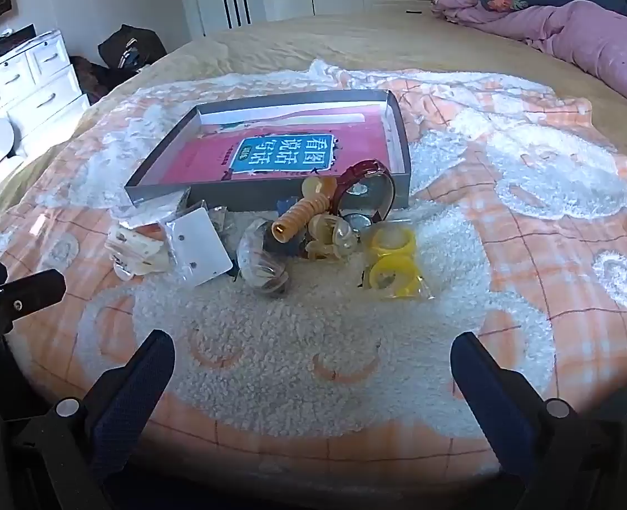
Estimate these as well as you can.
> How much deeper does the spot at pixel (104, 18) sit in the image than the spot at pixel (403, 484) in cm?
151.7
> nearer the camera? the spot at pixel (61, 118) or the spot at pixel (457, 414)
spot at pixel (457, 414)
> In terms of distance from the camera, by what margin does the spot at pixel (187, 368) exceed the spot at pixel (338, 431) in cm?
3.3
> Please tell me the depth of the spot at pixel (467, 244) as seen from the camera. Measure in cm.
26.1
